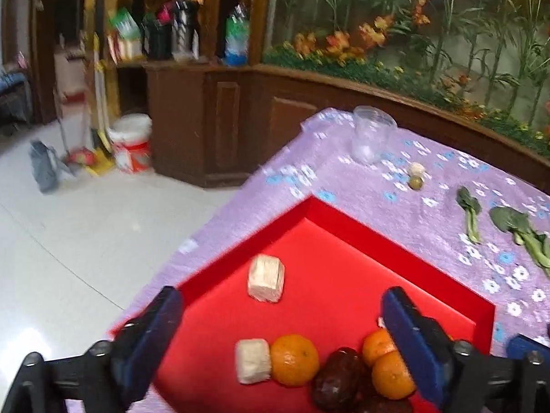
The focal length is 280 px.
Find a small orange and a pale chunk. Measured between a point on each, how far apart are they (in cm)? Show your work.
Small orange: at (378, 343), depth ≈ 17.8 cm
Pale chunk: at (267, 269), depth ≈ 21.6 cm
Offset across the image ≈ 9.5 cm
Depth offset = 21.6 - 17.8 = 3.8 cm
Distance = √(offset across the image² + depth offset²) = √(9.5² + 3.8²) = 10.2 cm
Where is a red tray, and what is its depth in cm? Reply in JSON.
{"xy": [340, 265], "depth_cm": 26.9}
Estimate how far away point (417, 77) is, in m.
1.132
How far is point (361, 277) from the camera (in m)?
0.261
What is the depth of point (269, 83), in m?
1.319
